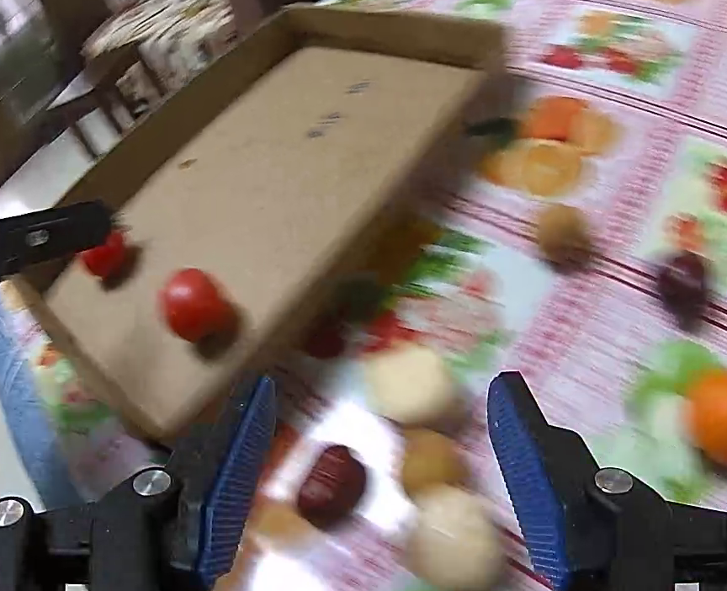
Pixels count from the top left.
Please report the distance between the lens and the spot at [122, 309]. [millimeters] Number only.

271

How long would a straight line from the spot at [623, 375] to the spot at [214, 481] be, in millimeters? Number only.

160

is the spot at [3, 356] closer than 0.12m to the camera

No

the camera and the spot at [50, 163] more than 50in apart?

Yes

